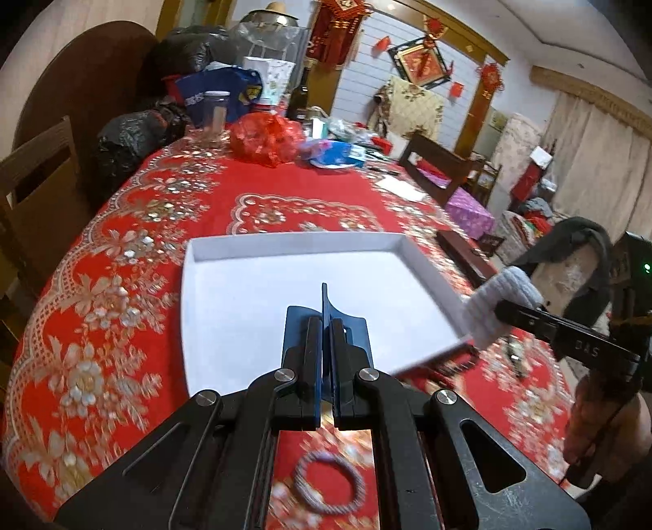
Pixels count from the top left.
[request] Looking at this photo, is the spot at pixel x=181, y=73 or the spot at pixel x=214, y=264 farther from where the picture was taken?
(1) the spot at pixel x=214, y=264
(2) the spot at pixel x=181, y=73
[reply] (2)
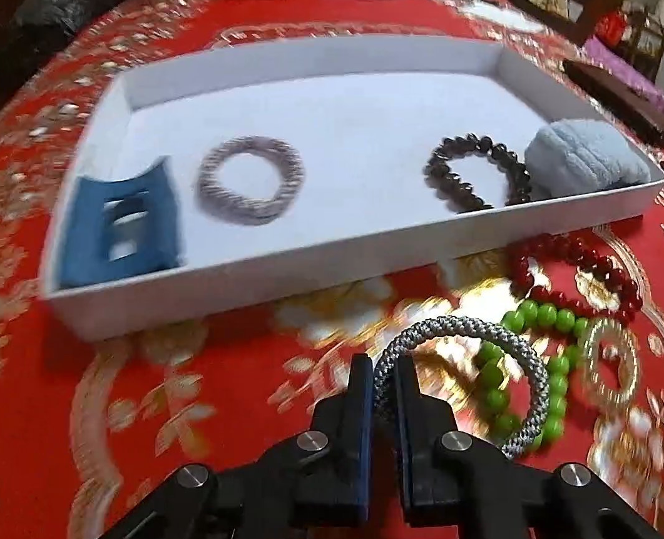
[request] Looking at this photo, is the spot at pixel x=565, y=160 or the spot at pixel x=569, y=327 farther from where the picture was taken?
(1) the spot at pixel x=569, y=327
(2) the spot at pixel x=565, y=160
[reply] (2)
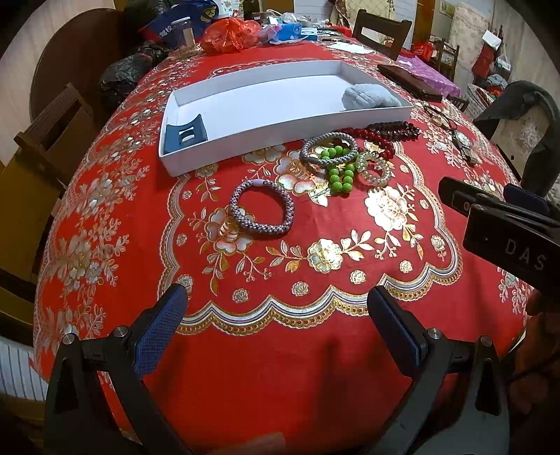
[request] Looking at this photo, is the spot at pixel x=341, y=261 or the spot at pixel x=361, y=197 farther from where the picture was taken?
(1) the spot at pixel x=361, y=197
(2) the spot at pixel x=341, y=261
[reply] (1)
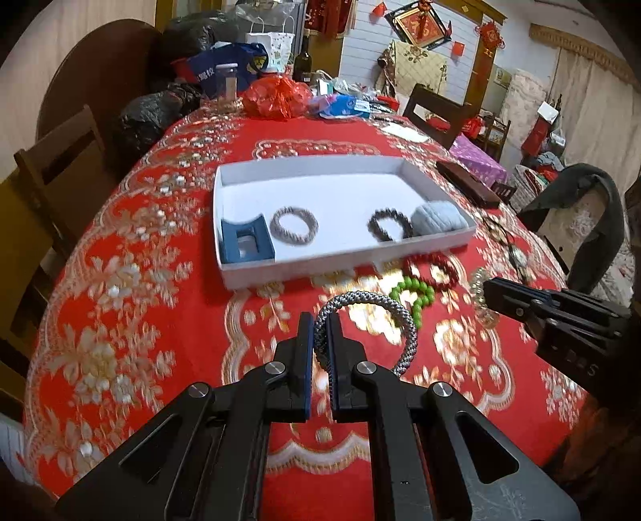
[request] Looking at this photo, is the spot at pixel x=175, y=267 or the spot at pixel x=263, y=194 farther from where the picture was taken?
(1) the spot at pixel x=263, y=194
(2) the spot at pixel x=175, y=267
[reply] (1)
